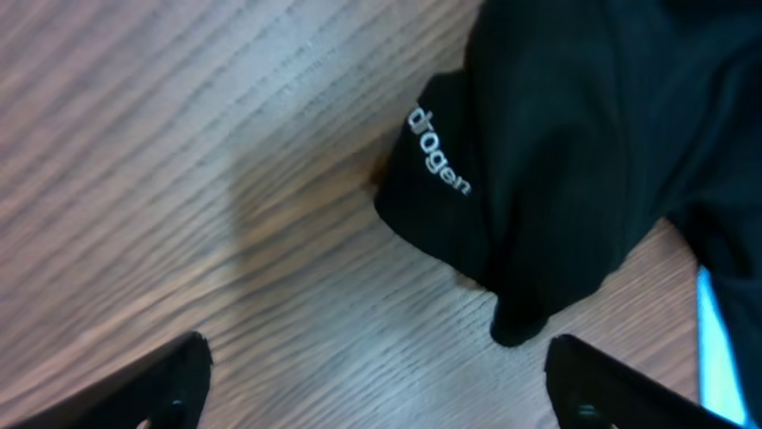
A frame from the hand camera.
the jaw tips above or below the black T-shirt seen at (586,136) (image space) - Below.
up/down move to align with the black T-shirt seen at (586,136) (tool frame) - Up 0.036 meters.
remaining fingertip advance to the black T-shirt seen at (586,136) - 0.078 meters.
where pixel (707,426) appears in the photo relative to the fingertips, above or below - Below.
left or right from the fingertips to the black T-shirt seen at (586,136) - Right.
